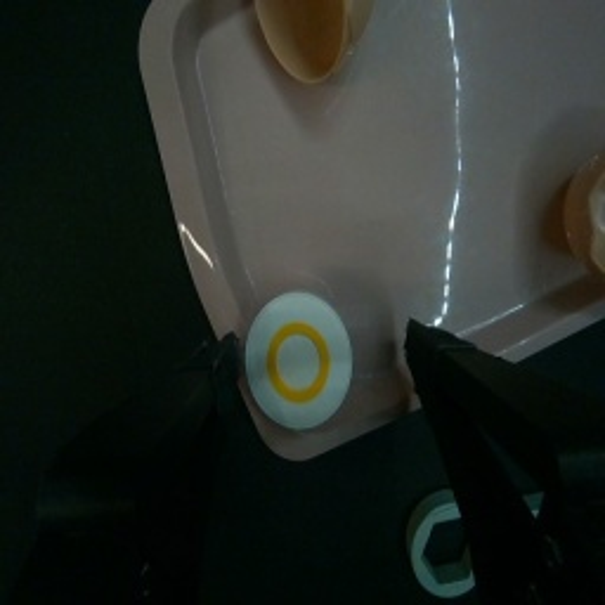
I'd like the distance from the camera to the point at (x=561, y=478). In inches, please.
2.8 inches.
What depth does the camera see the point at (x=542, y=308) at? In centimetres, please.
15.8 centimetres.
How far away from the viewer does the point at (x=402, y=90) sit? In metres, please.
0.149 metres.
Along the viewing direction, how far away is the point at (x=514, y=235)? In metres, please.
0.156 metres.
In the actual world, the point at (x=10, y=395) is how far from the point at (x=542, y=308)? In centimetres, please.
22.7 centimetres.
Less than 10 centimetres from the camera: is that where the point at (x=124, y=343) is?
Nope.
